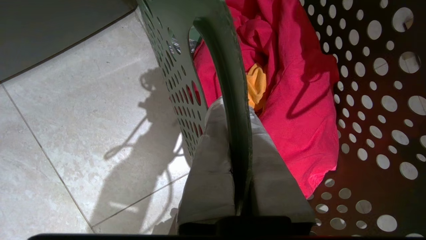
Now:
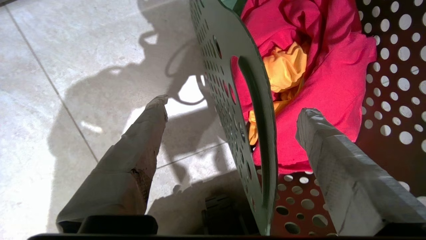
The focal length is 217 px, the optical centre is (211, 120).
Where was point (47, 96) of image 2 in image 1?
[32, 150]
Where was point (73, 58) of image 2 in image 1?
[54, 116]
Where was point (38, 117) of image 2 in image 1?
[23, 170]
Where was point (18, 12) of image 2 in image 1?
[11, 87]
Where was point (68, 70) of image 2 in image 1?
[50, 126]
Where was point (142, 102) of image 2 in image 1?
[114, 144]
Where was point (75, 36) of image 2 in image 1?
[56, 99]
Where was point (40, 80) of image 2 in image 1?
[26, 137]
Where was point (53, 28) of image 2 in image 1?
[39, 95]
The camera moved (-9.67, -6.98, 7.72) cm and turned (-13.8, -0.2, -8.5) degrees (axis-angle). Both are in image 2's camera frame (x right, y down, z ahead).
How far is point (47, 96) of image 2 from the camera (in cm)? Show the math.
In image 1: (32, 150)
Lens distortion: small
Without the rotation = (32, 150) rotated by (13.8, 0.2, 8.5) degrees = (33, 71)
Shift in y = 71 - 96 = -25 px
Pixels from centre = 71 - 120 = -49 px
Depth = (focal length * move down - pixels from centre * move ahead) / shift = (217 * (-6.98) - (-49) * 7.72) / (-25) = (-1514.66 - (-378.28)) / (-25) = -1136.38 / (-25) = 45.5 cm
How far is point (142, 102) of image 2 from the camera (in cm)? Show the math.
In image 1: (114, 144)
Lens distortion: small
Without the rotation = (114, 144) rotated by (13.8, 0.2, 8.5) degrees = (115, 77)
Shift in x = 115 - 142 = -27 px
Pixels from centre = 115 - 211 = -96 px
Depth = (focal length * move right - pixels from centre * move ahead) / shift = (217 * (-9.67) - (-96) * 7.72) / (-27) = (-2098.39 - (-741.12)) / (-27) = -1357.27 / (-27) = 50.3 cm
